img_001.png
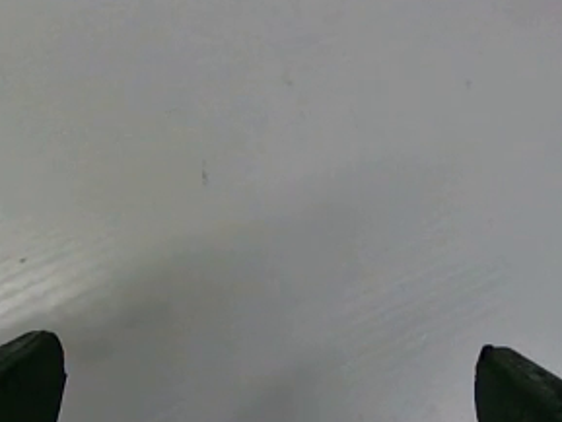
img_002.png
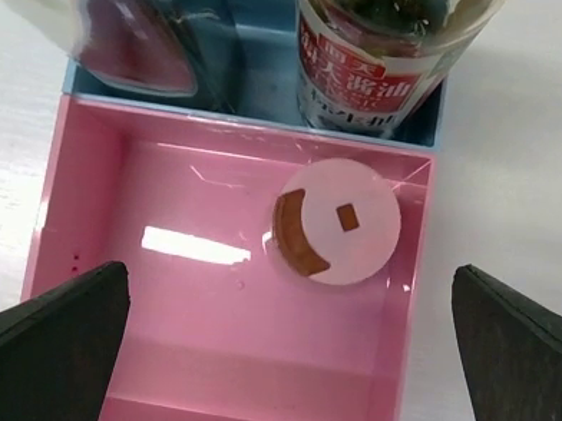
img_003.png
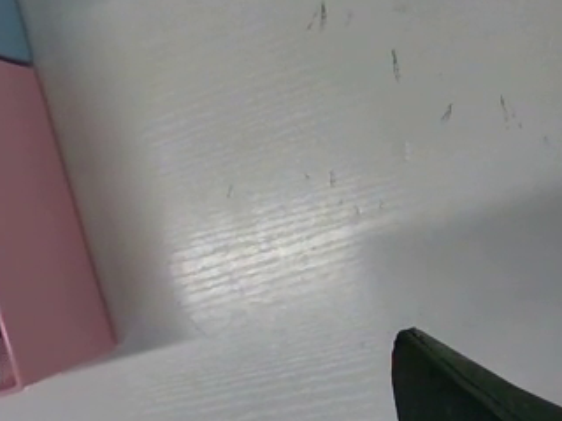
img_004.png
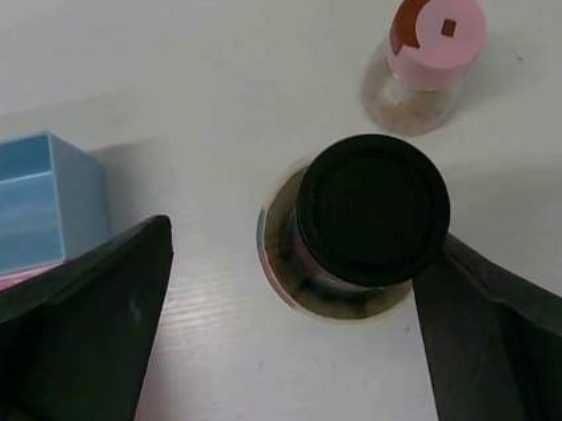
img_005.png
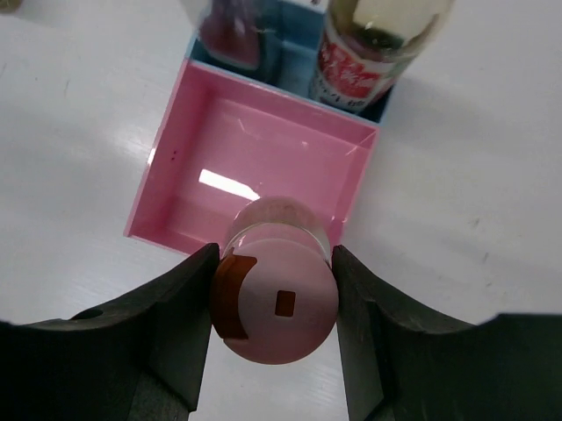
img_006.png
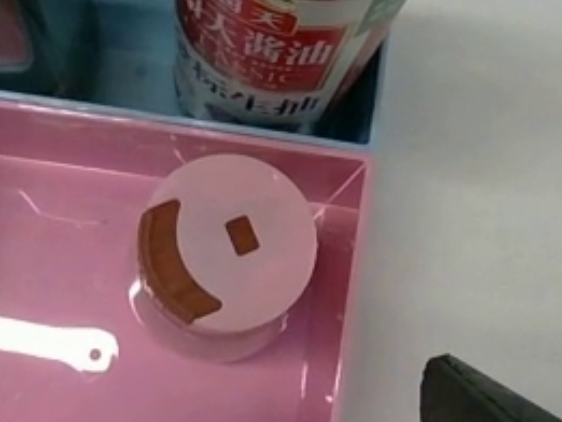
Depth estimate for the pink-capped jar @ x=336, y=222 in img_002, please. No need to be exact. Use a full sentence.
The pink-capped jar @ x=336, y=222 in img_002 sits 204 mm from the camera.

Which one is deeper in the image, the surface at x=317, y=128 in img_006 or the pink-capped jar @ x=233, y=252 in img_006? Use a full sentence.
Seen from the camera, of the pink-capped jar @ x=233, y=252 in img_006 and the surface at x=317, y=128 in img_006 the further one is the surface at x=317, y=128 in img_006.

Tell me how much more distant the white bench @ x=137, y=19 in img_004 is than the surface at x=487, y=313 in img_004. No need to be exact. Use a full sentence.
The depth of the white bench @ x=137, y=19 in img_004 minus the depth of the surface at x=487, y=313 in img_004 comes out to 293 mm.

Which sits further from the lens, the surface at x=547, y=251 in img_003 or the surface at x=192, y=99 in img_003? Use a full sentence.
Ranking the surface at x=192, y=99 in img_003 and the surface at x=547, y=251 in img_003 by depth, the farther comes out as the surface at x=192, y=99 in img_003.

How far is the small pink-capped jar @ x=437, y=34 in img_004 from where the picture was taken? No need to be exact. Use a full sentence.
The estimated depth of the small pink-capped jar @ x=437, y=34 in img_004 from the camera is 252 mm.

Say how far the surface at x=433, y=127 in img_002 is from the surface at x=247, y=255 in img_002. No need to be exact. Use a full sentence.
A string stretched from the surface at x=433, y=127 in img_002 to the surface at x=247, y=255 in img_002 would measure 124 mm.

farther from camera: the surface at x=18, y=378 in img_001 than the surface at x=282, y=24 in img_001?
Nope.

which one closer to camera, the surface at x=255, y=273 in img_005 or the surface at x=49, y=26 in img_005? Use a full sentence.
Comparing how far the surface at x=255, y=273 in img_005 and the surface at x=49, y=26 in img_005 are from the camera, the nearer is the surface at x=255, y=273 in img_005.

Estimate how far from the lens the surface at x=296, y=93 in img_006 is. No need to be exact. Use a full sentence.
Measured from the camera, the surface at x=296, y=93 in img_006 is 247 mm away.

